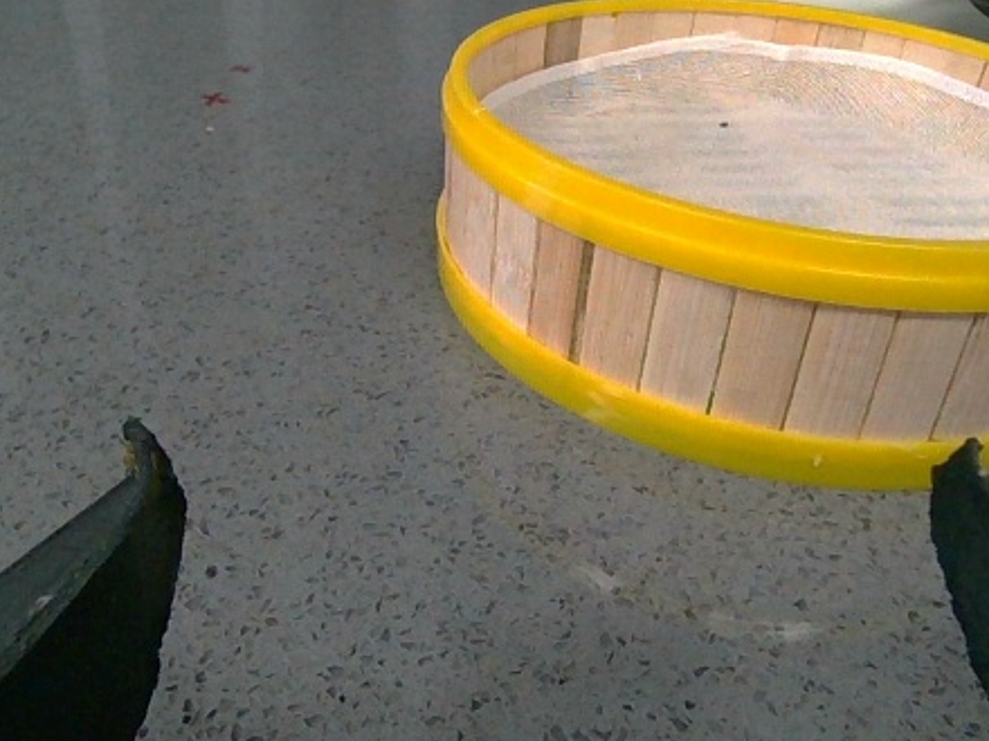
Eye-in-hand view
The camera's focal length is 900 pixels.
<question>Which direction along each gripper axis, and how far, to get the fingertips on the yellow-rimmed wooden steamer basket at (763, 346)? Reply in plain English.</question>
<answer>You'd move 5.8 centimetres right, 4.1 centimetres down and 9.3 centimetres forward.</answer>
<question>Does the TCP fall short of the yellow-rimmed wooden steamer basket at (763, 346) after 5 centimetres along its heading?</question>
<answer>yes</answer>
